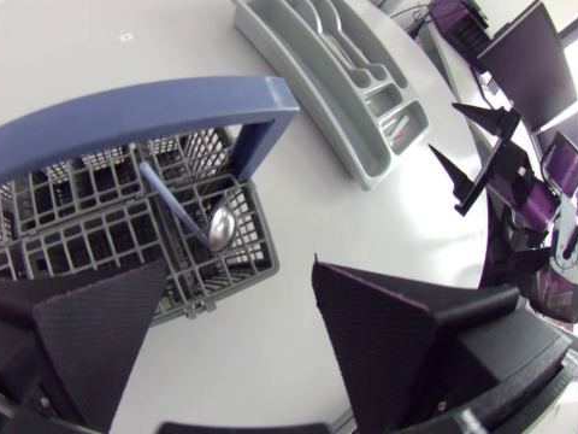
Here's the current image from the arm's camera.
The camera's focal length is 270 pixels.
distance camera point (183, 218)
Around 14.4 cm
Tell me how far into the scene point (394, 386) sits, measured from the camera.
Around 5.5 cm
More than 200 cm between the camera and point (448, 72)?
No
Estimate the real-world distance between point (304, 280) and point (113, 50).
Around 39.2 cm
